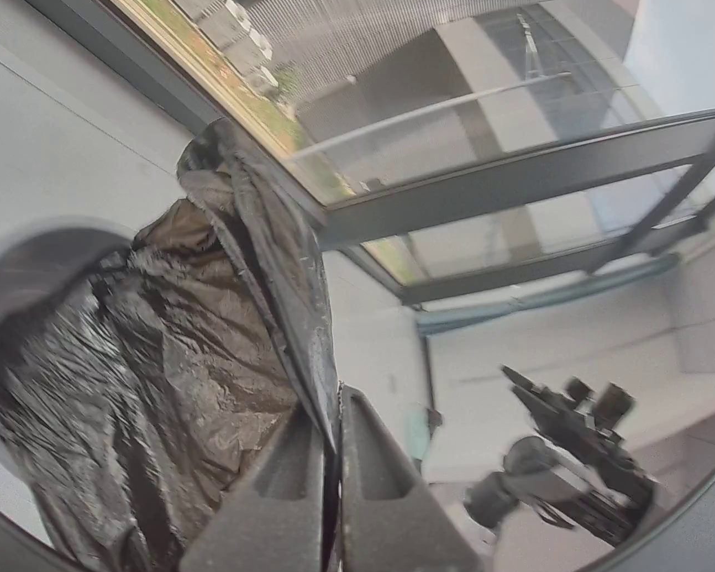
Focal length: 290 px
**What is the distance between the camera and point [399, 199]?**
Approximately 39.6 inches.

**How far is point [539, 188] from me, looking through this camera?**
I'd estimate 34.0 inches.

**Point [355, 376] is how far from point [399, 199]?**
Roughly 31.0 inches in a straight line.

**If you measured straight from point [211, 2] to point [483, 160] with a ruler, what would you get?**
Straight line: 35.5 inches.

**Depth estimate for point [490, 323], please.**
Roughly 124.3 inches.

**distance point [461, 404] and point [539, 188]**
About 107.1 inches, straight-line.

